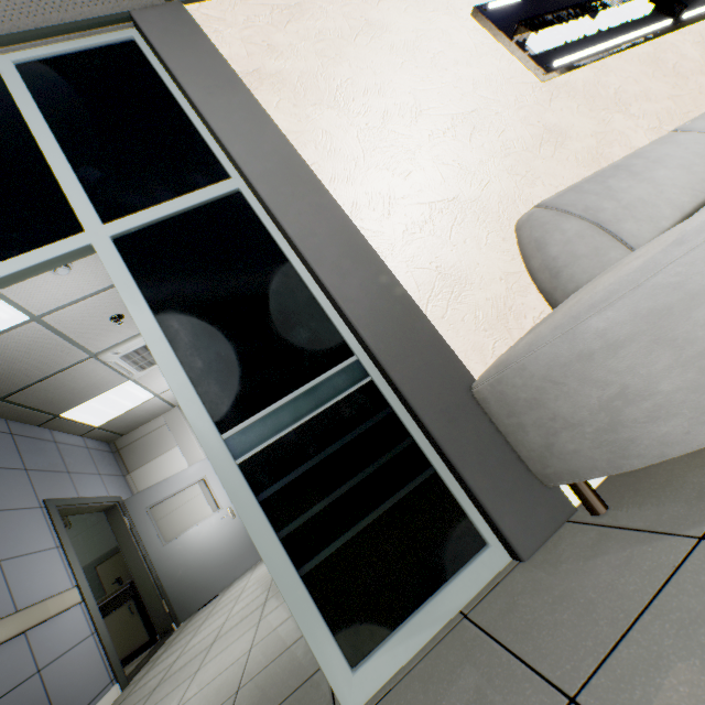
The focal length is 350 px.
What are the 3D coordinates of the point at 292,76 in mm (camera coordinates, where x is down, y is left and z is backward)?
(-1561, 340, -1994)

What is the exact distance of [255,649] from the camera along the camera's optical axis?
86.0 inches

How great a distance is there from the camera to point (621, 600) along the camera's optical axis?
840 mm

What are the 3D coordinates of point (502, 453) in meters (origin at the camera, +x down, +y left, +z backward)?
(0.39, -0.58, -1.35)

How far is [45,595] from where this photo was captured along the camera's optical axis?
339 cm

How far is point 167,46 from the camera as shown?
190cm

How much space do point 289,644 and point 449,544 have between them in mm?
1261

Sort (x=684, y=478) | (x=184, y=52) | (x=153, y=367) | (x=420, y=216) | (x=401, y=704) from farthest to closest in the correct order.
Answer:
(x=153, y=367) > (x=184, y=52) > (x=420, y=216) > (x=684, y=478) > (x=401, y=704)

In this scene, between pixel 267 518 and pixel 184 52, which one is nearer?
pixel 267 518

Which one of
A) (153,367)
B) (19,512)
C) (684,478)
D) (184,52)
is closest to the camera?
(684,478)

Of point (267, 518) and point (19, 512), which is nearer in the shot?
point (267, 518)

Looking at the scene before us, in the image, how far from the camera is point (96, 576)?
5840mm

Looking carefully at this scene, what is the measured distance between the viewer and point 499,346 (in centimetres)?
155

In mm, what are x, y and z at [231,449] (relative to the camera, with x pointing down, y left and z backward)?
(364, 450, -1314)

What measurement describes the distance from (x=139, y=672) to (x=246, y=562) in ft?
6.84

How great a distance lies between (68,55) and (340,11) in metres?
1.62

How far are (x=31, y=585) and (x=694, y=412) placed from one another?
16.4ft

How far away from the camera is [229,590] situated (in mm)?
5281

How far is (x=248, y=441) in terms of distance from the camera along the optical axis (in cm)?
133

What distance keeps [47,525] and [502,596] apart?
193 inches

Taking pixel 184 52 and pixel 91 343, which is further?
pixel 91 343

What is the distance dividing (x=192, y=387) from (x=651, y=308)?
1477mm

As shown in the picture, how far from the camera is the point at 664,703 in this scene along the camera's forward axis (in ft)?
1.98
